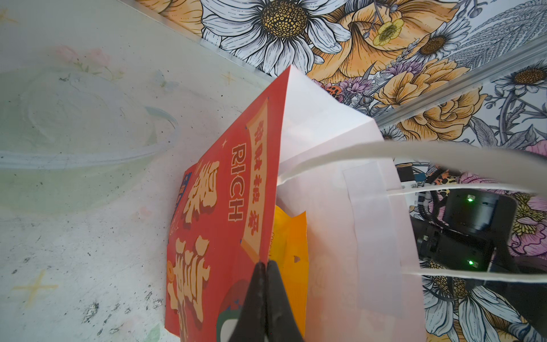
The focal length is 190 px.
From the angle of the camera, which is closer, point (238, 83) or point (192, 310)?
point (192, 310)

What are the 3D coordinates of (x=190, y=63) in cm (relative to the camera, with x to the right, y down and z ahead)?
(-15.9, -19.7, 40.3)

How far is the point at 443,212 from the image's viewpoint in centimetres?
32.5

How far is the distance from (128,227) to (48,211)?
0.273ft

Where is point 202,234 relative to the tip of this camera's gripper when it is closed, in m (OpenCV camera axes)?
(-0.052, 0.003, 0.064)

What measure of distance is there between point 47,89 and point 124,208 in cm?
18.1

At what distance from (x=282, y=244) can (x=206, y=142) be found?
0.24 m

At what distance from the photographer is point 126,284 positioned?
0.820 ft

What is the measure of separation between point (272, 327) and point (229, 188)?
0.09 meters

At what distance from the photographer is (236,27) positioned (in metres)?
0.44

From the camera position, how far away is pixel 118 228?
260 mm

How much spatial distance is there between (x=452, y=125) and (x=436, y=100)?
0.09m

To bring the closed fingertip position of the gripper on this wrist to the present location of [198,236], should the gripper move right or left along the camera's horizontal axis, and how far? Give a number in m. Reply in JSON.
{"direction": "left", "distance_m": 0.057}

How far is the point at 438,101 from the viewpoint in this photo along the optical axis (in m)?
0.64

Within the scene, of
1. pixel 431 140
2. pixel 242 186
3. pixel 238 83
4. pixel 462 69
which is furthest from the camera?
pixel 431 140

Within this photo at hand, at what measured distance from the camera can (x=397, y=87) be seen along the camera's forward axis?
634mm

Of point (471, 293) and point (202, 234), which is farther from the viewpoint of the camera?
point (471, 293)

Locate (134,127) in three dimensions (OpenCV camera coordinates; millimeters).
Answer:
(-211, -56, 308)

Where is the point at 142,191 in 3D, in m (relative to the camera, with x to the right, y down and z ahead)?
(-0.187, 0.037, 0.288)

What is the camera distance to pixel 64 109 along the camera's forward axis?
0.26 m

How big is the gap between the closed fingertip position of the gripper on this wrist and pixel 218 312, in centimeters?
4.7

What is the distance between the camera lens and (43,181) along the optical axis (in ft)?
0.76

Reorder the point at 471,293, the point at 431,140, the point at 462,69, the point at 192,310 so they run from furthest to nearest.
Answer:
the point at 431,140
the point at 462,69
the point at 471,293
the point at 192,310

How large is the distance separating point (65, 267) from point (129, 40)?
34.0 centimetres

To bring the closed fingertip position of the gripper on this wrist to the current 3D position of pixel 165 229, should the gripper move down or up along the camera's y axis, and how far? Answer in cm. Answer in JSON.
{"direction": "down", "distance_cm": 4.1}

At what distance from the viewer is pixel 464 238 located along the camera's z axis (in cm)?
28.3

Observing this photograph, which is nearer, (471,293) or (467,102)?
(471,293)
